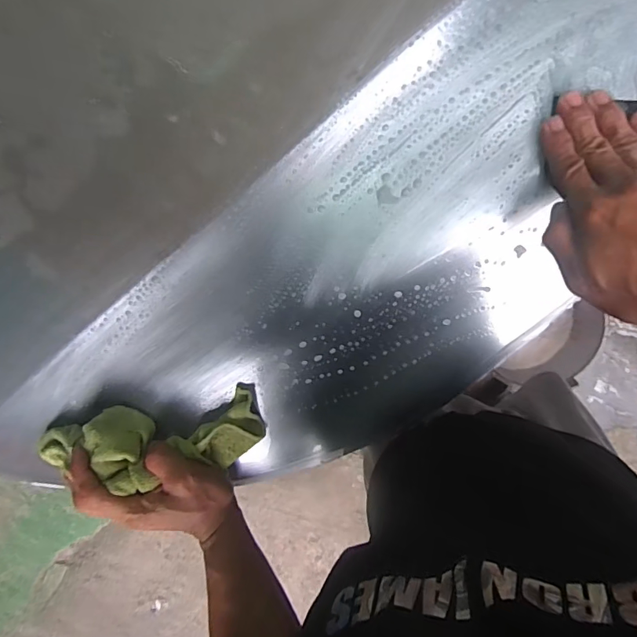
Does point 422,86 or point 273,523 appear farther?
point 273,523

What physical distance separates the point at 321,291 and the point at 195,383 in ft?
0.472

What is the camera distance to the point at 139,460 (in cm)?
41.3

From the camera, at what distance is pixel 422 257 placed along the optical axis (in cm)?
36.2

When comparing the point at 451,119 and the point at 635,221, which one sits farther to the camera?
the point at 451,119

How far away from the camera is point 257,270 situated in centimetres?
38.9

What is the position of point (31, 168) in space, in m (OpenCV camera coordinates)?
(-0.239, -0.125, 0.387)

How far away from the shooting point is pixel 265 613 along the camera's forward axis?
44.4 centimetres

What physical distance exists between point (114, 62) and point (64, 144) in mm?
78

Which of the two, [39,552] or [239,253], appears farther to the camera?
[39,552]

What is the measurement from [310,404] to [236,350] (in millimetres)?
86

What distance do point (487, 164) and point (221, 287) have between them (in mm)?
239

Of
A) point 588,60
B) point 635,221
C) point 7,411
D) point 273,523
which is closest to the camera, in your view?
point 635,221

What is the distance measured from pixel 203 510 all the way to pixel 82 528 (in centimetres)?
137.7

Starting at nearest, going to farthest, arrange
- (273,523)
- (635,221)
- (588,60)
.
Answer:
(635,221) < (588,60) < (273,523)

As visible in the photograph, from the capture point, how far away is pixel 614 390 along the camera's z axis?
1.309 meters

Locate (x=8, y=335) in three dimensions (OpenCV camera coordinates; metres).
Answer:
(-0.285, 0.015, 0.430)

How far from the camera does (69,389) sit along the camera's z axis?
433 mm

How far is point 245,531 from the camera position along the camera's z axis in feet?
1.483

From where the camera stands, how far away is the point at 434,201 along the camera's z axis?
1.167 ft

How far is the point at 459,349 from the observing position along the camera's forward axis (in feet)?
1.341

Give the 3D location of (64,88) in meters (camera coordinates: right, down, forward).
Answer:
(-0.205, -0.186, 0.375)

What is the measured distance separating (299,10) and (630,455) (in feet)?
5.028
